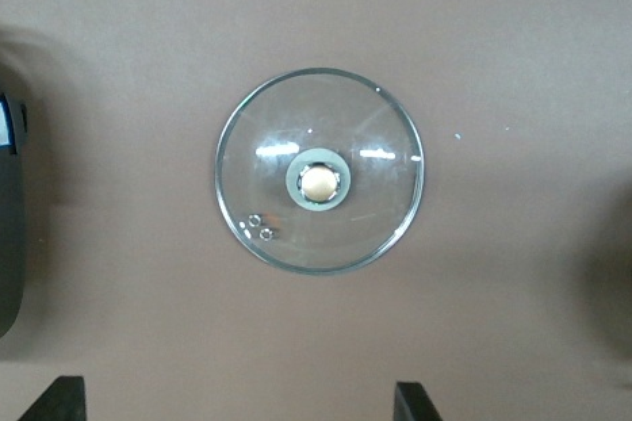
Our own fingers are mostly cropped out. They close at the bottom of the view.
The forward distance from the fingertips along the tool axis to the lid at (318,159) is 16.1 in.
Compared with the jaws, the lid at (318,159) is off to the right.
